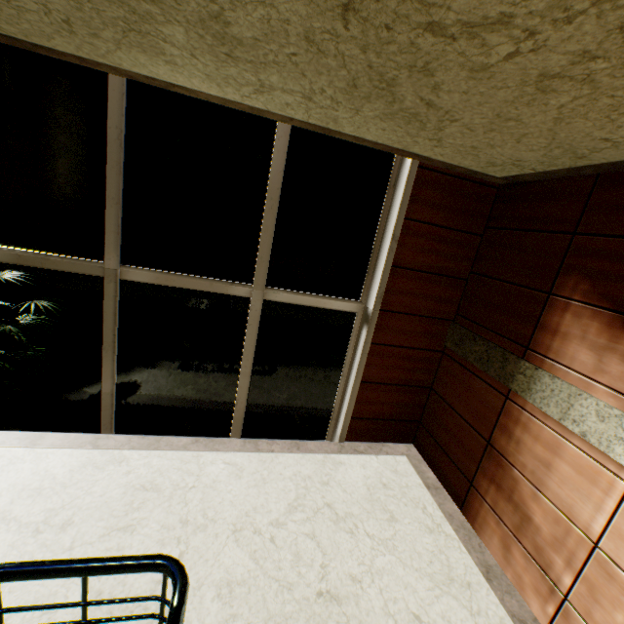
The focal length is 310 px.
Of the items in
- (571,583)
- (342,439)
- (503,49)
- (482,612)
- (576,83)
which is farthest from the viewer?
(342,439)

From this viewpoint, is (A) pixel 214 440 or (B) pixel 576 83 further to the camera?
(A) pixel 214 440

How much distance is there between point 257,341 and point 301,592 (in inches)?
85.4

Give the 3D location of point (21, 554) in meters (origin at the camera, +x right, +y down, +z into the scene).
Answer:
(-1.98, 1.65, 2.13)

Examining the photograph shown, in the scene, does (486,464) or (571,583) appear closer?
(571,583)

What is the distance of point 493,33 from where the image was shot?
115 centimetres

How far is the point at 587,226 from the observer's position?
2.41 m

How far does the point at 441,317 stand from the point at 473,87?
8.34 feet

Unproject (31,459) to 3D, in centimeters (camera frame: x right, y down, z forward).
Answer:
(-254, 134, 283)

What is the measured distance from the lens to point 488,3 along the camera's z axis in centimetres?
102

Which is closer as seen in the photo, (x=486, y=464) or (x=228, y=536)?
(x=228, y=536)

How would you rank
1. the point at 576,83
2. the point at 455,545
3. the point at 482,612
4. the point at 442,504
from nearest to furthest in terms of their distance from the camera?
the point at 576,83 → the point at 482,612 → the point at 455,545 → the point at 442,504

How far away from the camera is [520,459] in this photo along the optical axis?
2688 mm

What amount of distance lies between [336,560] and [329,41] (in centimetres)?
340

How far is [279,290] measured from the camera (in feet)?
11.0

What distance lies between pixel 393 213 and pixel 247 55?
6.55ft

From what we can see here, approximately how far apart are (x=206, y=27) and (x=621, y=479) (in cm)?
353

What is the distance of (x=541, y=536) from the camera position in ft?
7.99

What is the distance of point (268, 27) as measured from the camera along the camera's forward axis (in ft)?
4.59

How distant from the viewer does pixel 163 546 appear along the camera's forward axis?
2352 millimetres

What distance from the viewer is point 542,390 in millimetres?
2549

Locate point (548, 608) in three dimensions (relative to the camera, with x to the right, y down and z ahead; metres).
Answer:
(1.76, 2.21, 2.32)

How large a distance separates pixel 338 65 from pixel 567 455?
9.92 ft
